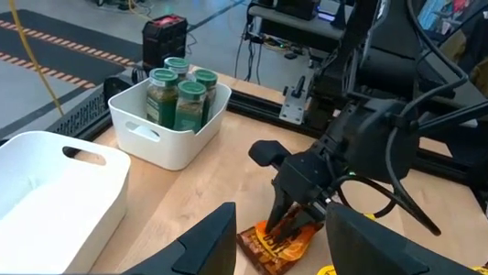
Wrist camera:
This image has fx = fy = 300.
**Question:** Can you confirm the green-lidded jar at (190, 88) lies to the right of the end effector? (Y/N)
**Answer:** N

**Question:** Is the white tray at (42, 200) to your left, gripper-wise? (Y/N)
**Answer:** Y

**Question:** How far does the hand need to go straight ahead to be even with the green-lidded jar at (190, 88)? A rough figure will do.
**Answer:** Something like 38 cm.

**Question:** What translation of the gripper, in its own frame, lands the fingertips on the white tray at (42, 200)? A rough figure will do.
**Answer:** Move the gripper 28 cm left, 11 cm down and 24 cm forward.

